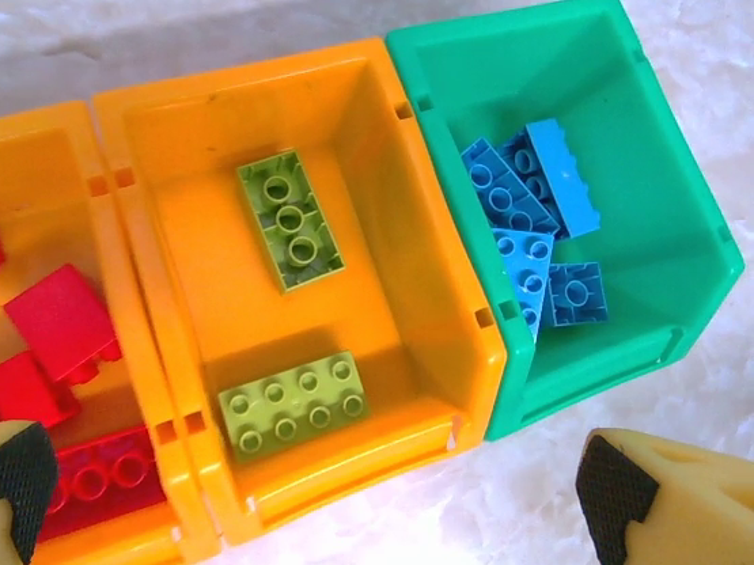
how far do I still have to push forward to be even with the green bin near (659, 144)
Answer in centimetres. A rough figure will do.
Around 17 cm
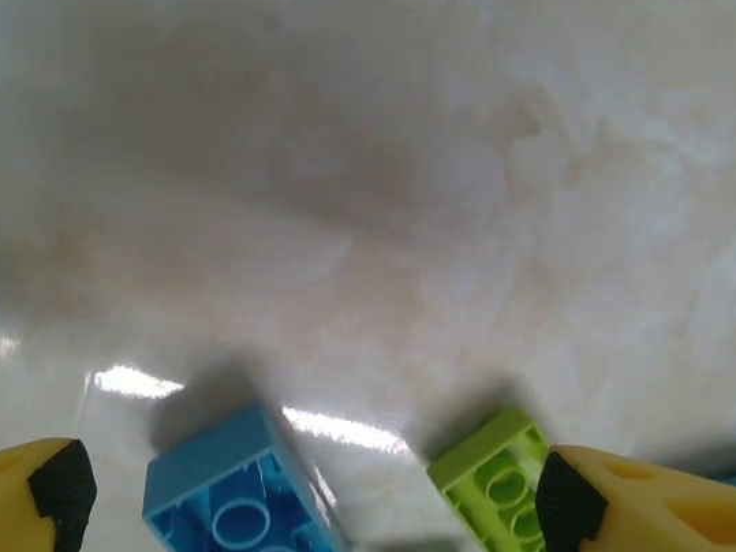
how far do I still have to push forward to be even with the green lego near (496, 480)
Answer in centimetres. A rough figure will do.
Around 4 cm
